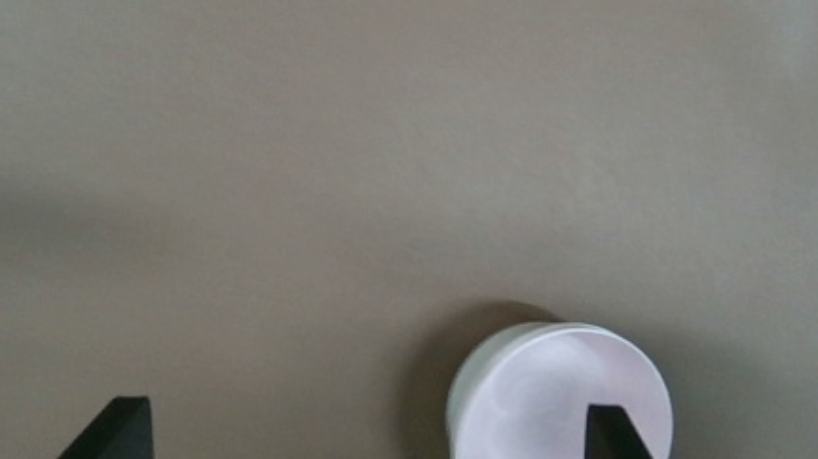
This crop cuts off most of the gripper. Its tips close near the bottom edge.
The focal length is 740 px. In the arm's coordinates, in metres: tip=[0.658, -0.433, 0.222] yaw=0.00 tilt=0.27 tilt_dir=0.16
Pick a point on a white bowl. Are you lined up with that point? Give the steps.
White bowl: pixel (458, 416)
Spot straight below the gripper: (281, 272)
Error right in the image ≈ 0.082 m
Error up in the image ≈ -0.071 m
Image right, in the arm's axes = (cos(yaw), sin(yaw)) = (cos(0.00), sin(0.00)) = (1.000, 0.000)
Image up, in the arm's axes = (-sin(yaw), cos(yaw)) = (0.000, 1.000)
Move = error right * image right + error up * image up = 0.082 * (1.000, 0.000) + (-0.071) * (0.000, 1.000) = (0.082, -0.071) m
Target = tip + move = (0.658, -0.433) + (0.082, -0.071) = (0.740, -0.504) m
Length of the move = sqrt(0.082^2 + (-0.071)^2) = 0.108 m
Lined up (within 0.02 m)? 0.108 >= 0.02, so no
